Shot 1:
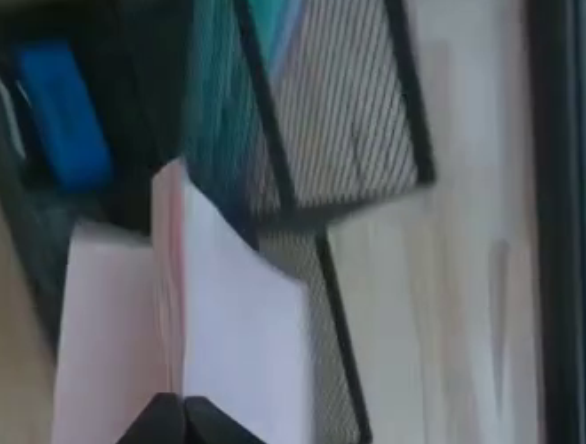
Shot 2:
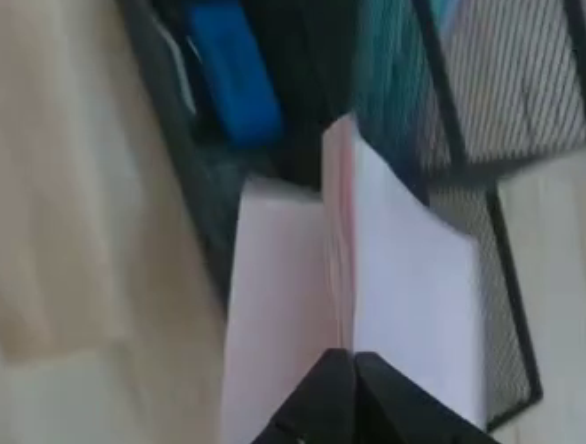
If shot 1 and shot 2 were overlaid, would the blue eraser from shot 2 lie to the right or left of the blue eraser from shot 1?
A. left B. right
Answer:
B. right
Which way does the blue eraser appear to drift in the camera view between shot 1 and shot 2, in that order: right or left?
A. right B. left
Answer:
A. right
